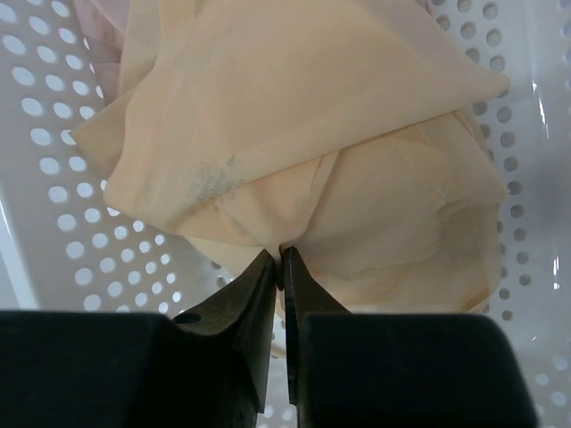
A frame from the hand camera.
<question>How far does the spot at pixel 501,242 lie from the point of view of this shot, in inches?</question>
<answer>About 6.9 in.</answer>
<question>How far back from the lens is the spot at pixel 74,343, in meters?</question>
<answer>Its depth is about 0.032 m.</answer>
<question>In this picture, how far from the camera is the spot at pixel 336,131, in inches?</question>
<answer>Somewhere near 5.0 in.</answer>
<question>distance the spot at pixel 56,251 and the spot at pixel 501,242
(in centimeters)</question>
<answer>~20.1 cm</answer>
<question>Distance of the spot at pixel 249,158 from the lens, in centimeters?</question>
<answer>Close to 12.6 cm.</answer>
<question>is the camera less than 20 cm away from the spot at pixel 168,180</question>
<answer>Yes</answer>
